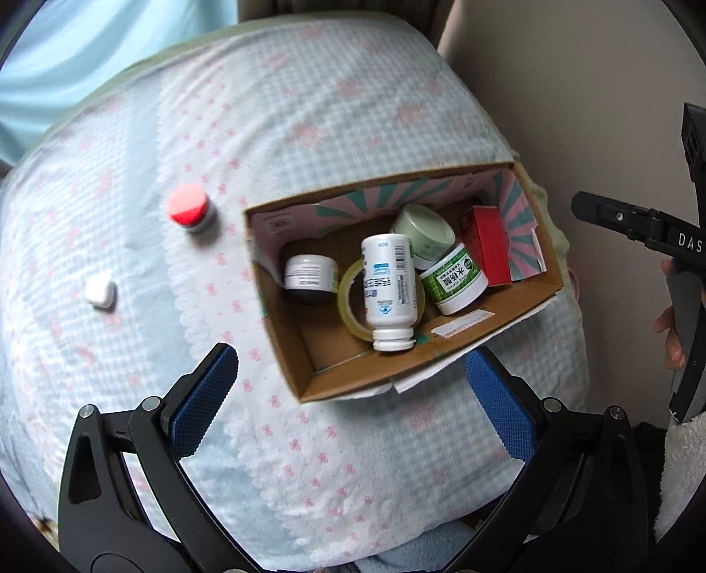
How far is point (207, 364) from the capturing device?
3.37 inches

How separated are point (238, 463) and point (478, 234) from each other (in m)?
0.413

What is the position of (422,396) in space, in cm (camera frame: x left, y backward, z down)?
(-8.8, -30.1, 14.8)

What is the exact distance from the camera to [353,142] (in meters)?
0.358

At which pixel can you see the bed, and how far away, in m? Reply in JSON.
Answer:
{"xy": [309, 132], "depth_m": 0.351}

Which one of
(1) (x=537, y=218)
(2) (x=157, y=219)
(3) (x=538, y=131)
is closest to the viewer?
(1) (x=537, y=218)

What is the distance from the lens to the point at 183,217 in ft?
0.887

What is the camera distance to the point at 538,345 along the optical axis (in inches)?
13.28

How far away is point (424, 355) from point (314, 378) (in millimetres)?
111

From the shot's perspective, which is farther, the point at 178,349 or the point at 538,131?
the point at 538,131

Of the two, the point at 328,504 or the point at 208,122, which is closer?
the point at 328,504

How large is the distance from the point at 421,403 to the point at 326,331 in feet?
0.492

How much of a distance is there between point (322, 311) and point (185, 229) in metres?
0.210

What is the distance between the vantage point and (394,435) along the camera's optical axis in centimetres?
28.7

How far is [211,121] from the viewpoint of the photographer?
0.332 metres

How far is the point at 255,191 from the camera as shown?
1.058 feet

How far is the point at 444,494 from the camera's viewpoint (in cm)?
26.9

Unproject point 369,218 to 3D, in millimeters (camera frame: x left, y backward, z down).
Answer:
(-22, -307, -68)
